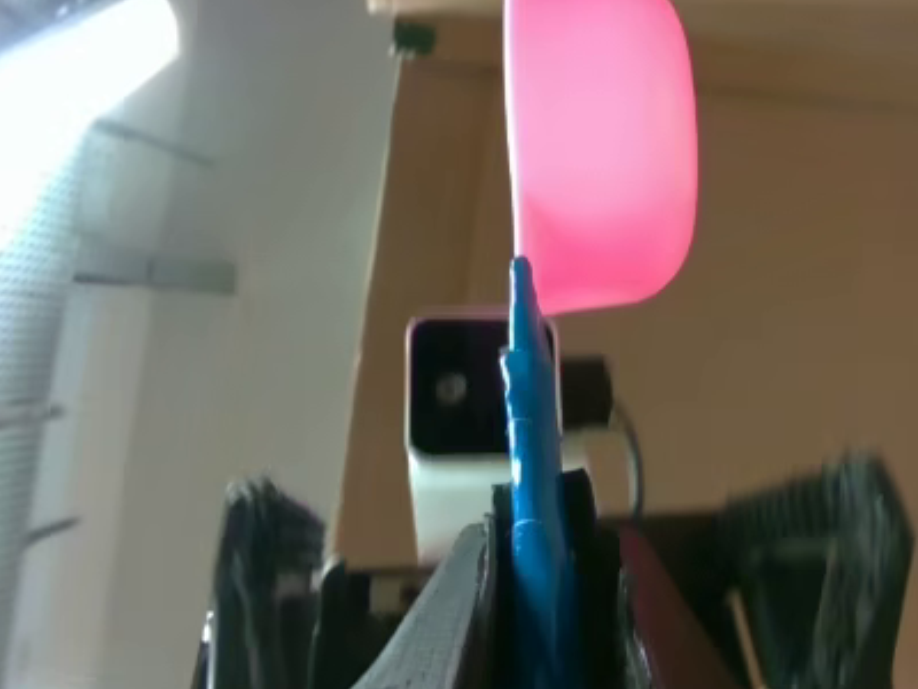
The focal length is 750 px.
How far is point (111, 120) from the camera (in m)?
2.07
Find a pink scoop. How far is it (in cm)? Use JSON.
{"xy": [597, 63], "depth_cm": 12.9}
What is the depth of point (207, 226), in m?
2.34
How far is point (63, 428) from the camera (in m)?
2.12
